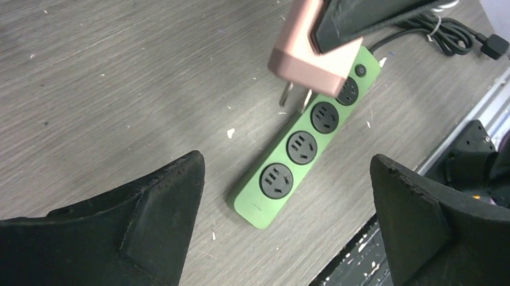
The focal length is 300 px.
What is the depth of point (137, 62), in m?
0.29
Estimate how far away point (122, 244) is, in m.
0.08
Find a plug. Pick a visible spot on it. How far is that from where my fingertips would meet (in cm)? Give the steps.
Where the fingertips would meet: at (286, 159), depth ≈ 14.9 cm
Plug: at (494, 49), depth ≈ 48.1 cm
Ahead = object depth - fingertip depth = 48.1 - 14.9 = 33.2 cm
Right of the fingertips ≈ 33.5 cm
Down from the fingertips ≈ -14.0 cm
Straight-line distance = sqrt(ahead^2 + right^2 + down^2) = sqrt(33.2^2 + 33.5^2 + (-14.0)^2) = 49.2 cm
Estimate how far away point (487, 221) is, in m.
0.06
